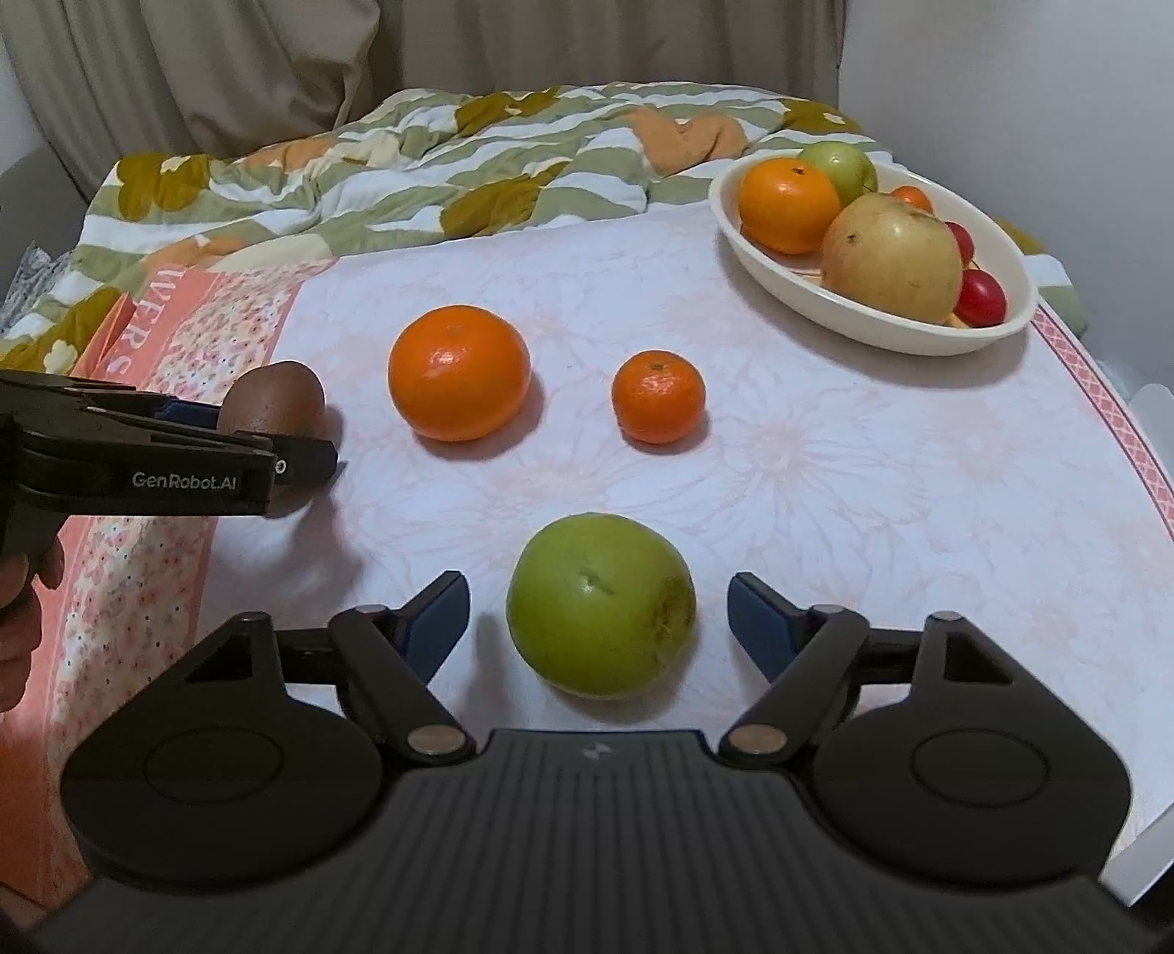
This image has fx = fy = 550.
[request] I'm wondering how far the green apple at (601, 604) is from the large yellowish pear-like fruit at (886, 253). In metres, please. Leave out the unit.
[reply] 0.191
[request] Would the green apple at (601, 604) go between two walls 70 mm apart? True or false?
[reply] true
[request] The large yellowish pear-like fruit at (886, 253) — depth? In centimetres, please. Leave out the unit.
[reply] 20.4
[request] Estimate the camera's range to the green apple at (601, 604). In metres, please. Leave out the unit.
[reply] 0.130
